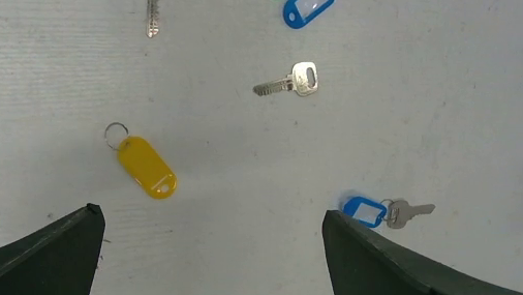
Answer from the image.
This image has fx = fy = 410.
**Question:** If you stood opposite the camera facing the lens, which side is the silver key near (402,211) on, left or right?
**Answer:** left

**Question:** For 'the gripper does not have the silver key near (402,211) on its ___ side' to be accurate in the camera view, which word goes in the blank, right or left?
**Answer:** left

